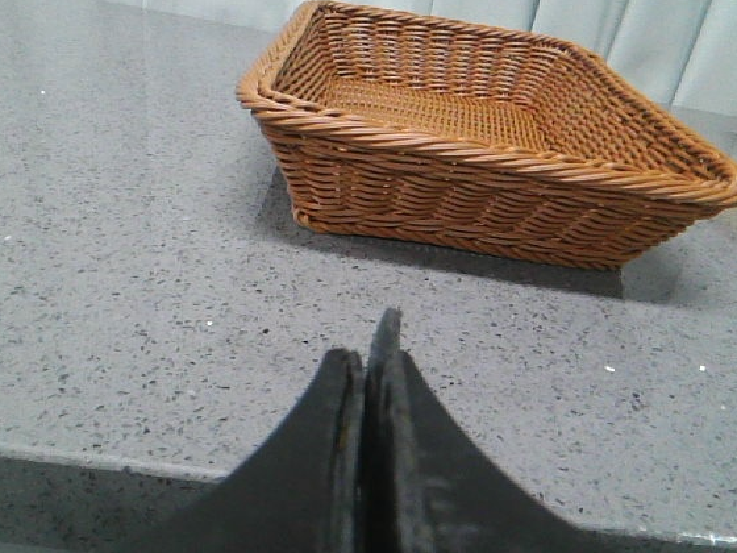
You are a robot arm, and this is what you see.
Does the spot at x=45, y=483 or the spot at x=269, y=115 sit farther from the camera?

the spot at x=269, y=115

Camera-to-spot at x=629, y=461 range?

21.8 centimeters

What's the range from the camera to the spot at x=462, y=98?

56.3 centimeters

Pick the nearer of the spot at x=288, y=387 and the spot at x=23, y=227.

the spot at x=288, y=387

